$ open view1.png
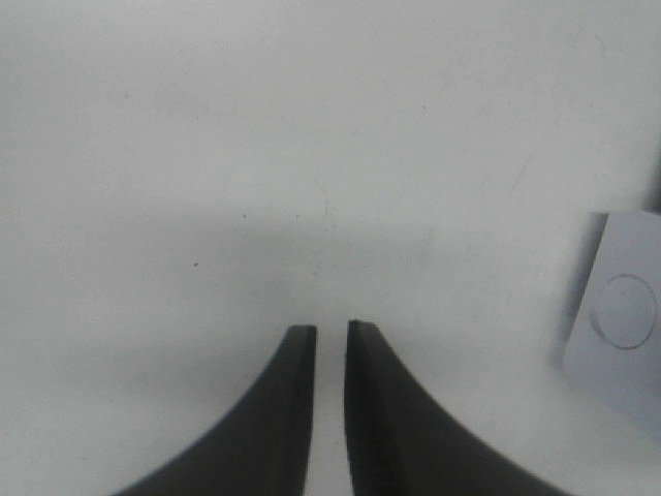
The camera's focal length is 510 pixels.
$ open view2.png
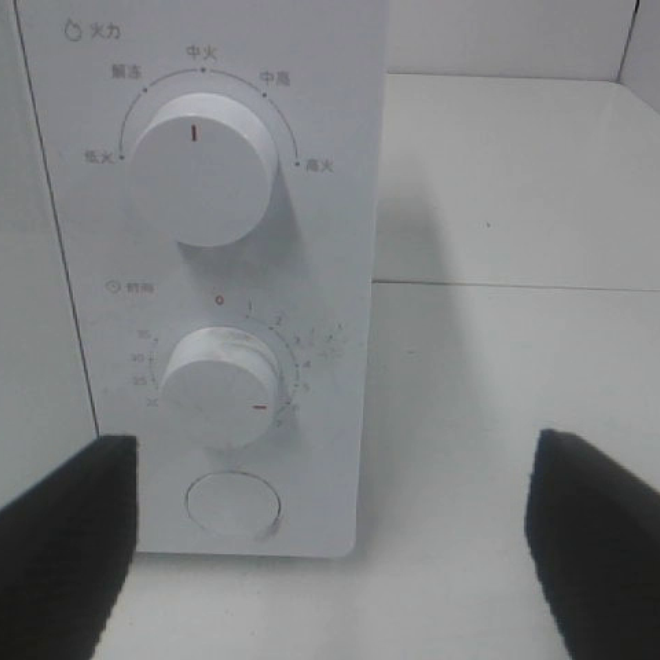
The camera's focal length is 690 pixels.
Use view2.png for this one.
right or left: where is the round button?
Left
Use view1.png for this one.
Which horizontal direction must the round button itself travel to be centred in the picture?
Left
